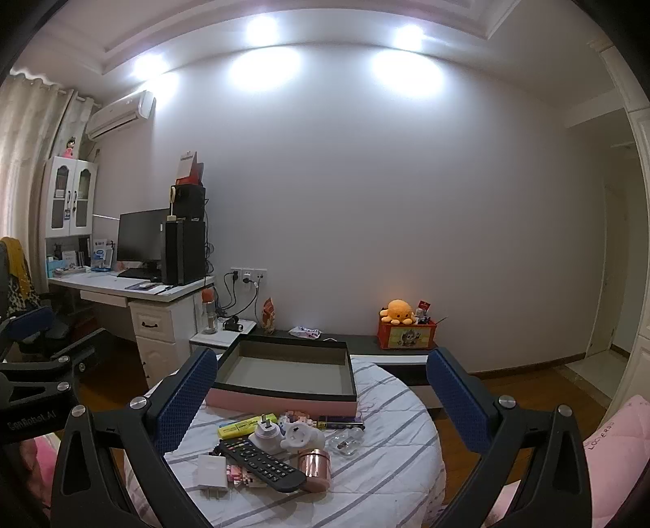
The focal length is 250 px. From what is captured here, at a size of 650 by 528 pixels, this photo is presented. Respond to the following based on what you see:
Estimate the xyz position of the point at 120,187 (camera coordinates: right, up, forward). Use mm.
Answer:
(-1690, 769, 1523)

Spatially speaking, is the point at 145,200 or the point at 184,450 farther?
the point at 145,200

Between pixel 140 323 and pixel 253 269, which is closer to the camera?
pixel 140 323

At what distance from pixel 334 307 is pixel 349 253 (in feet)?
1.159

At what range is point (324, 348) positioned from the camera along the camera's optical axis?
24.17 inches

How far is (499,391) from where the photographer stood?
1.407 metres

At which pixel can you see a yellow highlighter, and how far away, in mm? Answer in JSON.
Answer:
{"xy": [242, 427], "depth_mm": 329}

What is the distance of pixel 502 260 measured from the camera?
57.66 inches

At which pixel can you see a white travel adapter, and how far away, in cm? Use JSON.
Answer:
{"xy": [303, 437], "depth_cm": 29.3}

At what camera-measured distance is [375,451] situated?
0.314 meters

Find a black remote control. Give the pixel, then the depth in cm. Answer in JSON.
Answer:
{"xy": [260, 465], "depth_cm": 24.4}

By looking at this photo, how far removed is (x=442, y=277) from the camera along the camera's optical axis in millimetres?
1511

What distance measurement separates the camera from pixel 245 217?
1.511m

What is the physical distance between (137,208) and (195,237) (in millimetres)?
780

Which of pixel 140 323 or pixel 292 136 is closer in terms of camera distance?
pixel 140 323

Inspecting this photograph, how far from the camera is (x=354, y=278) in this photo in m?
1.540

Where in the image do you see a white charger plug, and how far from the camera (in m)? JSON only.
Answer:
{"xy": [211, 473], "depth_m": 0.228}

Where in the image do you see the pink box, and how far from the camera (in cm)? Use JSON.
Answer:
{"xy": [284, 382], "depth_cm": 50.8}

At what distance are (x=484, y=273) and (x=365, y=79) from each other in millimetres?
1594

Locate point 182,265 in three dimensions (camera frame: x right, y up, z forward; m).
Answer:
(-0.764, 0.072, 1.242)

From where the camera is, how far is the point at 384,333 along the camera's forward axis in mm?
1391

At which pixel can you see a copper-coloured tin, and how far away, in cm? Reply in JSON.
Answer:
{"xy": [315, 467], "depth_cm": 25.3}

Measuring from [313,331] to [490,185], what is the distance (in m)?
1.607
